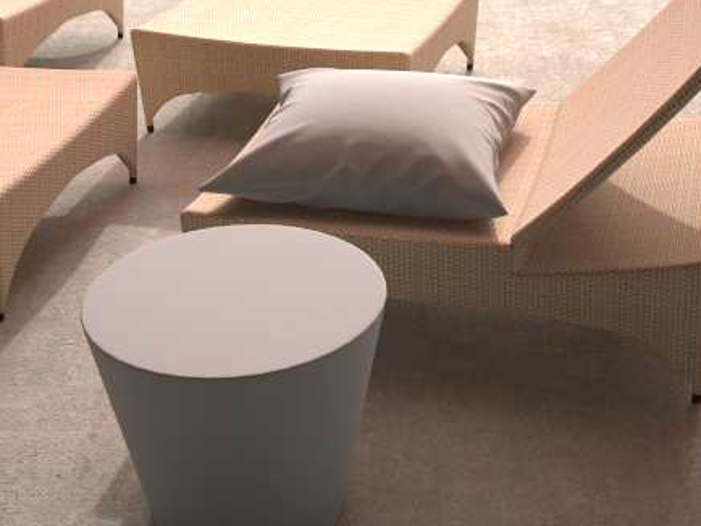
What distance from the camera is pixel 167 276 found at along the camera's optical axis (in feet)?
7.67

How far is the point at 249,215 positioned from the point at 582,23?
2.12 metres

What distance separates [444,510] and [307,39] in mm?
1588

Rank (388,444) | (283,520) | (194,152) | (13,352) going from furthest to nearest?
(194,152), (13,352), (388,444), (283,520)

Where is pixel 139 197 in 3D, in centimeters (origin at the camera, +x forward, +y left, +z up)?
(351, 51, 16)

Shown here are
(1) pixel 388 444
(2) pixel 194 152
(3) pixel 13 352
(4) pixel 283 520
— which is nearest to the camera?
(4) pixel 283 520

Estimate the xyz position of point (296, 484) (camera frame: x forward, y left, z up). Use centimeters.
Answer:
(225, 8, -33)

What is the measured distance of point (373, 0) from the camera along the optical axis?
13.0 ft

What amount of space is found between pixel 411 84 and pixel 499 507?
88 cm

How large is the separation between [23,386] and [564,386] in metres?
1.02

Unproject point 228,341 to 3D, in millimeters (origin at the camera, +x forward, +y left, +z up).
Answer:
(2160, 179, -111)

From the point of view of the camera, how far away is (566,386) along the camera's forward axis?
2.73 m

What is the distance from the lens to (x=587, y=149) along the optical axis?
2.72m

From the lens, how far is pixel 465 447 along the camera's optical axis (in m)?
2.58

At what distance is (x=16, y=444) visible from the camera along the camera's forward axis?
2.65 metres

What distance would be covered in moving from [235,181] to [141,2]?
2339 mm

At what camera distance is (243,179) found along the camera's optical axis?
273cm

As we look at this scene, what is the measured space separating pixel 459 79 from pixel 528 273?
0.51 m

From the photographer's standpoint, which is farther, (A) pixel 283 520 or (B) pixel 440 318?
(B) pixel 440 318

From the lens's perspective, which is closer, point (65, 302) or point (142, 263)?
point (142, 263)

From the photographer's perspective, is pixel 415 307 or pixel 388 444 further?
pixel 415 307

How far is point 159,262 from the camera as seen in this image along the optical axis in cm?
238

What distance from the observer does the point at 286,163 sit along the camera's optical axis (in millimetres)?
2725
